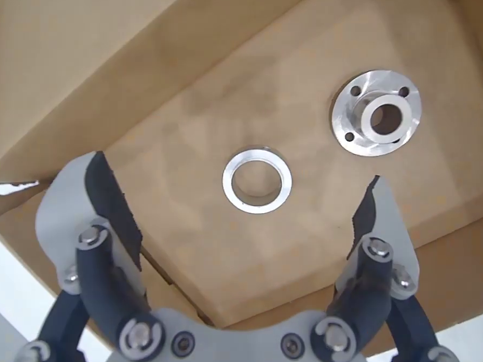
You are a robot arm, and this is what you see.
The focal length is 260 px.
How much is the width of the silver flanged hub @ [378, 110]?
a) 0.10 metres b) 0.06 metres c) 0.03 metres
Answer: b
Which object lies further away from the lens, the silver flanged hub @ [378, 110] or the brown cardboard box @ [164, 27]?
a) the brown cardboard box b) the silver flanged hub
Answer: b
